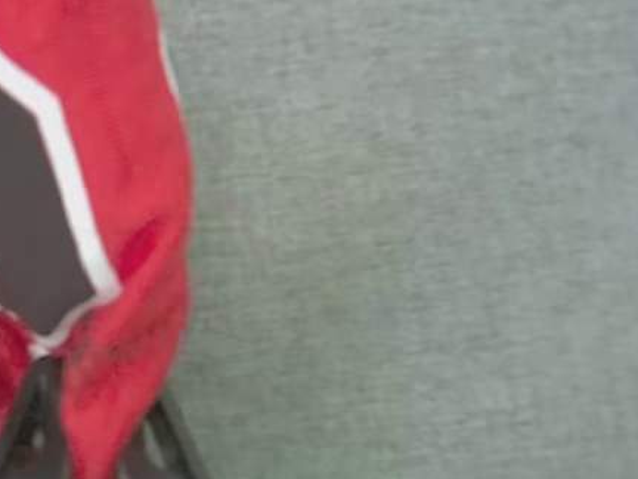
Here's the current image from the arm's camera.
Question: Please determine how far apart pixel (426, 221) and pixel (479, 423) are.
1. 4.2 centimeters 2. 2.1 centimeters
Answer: 1

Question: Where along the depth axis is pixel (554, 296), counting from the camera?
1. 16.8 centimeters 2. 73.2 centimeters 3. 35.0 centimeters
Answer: 1

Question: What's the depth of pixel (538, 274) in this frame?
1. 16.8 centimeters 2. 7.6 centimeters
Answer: 1

